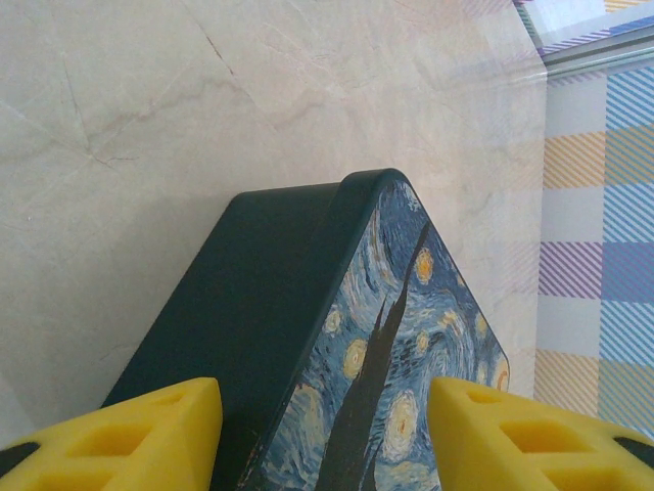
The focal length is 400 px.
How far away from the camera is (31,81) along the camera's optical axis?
0.115 metres

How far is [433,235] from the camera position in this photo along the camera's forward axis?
0.147 m

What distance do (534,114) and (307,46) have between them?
1.615 feet

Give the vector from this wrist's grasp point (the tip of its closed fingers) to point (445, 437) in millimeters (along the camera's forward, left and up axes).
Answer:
(-10, -25, -4)

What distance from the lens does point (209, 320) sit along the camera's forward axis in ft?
0.413

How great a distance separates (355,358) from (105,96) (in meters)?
0.115

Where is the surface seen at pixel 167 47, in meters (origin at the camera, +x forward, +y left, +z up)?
(0.147, 0.057, 0.073)

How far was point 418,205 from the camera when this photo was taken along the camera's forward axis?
0.455ft

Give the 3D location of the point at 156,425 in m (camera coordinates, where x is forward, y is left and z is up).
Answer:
(0.068, 0.028, -0.031)

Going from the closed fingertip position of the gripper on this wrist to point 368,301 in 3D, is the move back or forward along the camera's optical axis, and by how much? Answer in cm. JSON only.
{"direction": "forward", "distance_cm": 2.3}

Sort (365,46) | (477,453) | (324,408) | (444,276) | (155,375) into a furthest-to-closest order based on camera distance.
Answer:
(365,46) > (444,276) > (155,375) > (324,408) > (477,453)

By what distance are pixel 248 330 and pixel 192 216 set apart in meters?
0.063

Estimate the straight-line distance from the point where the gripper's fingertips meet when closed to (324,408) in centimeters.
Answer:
1.1

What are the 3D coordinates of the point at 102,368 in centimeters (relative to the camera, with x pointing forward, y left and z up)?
(13.2, 7.2, -4.0)

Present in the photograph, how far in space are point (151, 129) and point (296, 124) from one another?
0.077 meters

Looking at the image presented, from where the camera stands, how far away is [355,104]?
0.779 feet

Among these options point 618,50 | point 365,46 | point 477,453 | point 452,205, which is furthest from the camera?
point 618,50

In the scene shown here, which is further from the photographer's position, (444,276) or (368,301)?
(444,276)

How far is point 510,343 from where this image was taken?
493 mm

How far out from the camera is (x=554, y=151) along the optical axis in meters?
0.668

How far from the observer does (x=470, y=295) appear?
17.7 centimetres

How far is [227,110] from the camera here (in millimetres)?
168

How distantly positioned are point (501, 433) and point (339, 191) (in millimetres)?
82

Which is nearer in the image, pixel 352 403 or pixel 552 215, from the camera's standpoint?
pixel 352 403

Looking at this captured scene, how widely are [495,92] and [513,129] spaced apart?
7.9cm

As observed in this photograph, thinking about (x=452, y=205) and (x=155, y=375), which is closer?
(x=155, y=375)

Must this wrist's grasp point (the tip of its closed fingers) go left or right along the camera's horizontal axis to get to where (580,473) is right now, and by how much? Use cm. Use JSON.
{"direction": "right", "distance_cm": 3.7}
